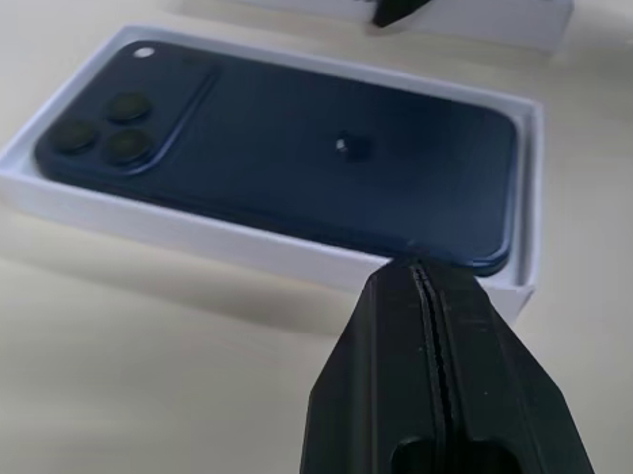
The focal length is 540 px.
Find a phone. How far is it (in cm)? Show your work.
Position in the image: (332, 160)
Endpoints: (68, 104), (514, 198)
Span in pixels = √((514 - 68)² + (198 - 104)²) = 456 px
Real span ≈ 15.5 cm
Depth = focal length × real span / span in pixels = 540 × 15.5 / 456 = 18.4 cm
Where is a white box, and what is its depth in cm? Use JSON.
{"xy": [206, 237], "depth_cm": 16.1}
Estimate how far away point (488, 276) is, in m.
0.165
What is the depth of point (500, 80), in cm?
24.0
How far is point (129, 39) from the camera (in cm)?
21.3
